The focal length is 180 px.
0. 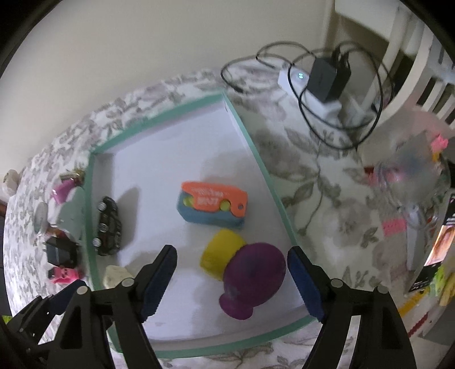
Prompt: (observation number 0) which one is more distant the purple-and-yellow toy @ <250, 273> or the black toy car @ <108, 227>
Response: That would be the black toy car.

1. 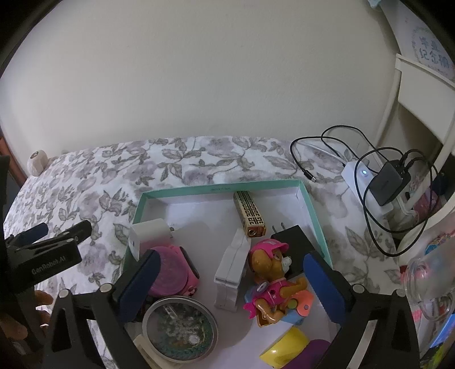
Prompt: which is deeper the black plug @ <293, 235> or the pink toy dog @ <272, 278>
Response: The black plug is more distant.

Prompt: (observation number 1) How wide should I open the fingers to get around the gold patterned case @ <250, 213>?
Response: My estimate is 22 mm.

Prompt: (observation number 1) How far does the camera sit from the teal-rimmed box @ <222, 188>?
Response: Roughly 238 mm.

